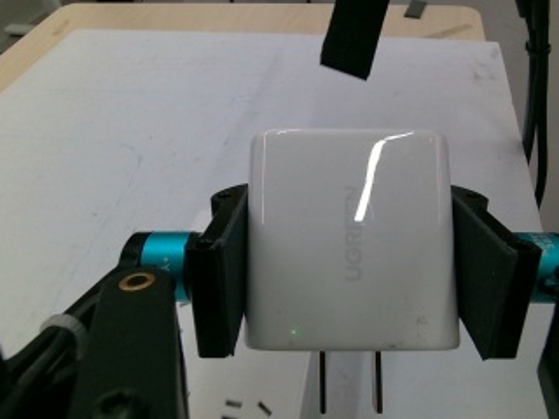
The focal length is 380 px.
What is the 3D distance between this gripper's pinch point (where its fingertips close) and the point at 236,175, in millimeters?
195

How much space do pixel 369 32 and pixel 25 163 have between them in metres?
0.308

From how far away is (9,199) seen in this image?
1.024ft

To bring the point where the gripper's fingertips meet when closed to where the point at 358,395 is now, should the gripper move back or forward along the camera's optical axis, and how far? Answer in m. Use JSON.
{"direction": "forward", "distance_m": 0.080}

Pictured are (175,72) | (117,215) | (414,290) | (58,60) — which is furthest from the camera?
(58,60)

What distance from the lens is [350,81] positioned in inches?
13.96

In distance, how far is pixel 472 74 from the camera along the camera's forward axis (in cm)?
34.2

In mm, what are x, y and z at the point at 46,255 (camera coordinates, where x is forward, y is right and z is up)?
(273, -159, -32)

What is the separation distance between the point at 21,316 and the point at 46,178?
12.2 cm

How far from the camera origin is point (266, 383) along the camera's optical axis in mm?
174

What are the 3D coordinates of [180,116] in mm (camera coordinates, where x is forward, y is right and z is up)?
(352, -88, 85)

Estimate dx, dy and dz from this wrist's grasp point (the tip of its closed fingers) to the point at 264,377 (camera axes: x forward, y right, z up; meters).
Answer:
(0.065, -0.026, -0.076)

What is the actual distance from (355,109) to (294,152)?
0.869ft

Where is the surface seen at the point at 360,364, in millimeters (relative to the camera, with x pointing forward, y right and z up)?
(200, 44, -83)

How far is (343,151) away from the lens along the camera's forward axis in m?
0.081

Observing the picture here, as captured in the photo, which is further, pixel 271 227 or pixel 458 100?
pixel 458 100

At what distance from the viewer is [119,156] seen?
0.328m

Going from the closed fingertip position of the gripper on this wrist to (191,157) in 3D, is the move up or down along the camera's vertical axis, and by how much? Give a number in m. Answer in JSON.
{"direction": "up", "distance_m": 0.044}

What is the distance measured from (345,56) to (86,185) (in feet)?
0.767

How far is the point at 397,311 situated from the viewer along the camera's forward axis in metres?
0.077

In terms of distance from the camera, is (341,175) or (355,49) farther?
(355,49)

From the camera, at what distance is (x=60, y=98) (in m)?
0.394

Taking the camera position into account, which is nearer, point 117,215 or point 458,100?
point 117,215

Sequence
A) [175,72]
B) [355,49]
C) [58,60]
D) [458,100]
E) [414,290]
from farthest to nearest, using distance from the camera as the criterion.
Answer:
[58,60]
[175,72]
[458,100]
[355,49]
[414,290]

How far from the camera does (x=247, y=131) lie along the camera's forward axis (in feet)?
1.074

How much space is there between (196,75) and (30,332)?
26.7cm

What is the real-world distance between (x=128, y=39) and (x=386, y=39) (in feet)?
0.975
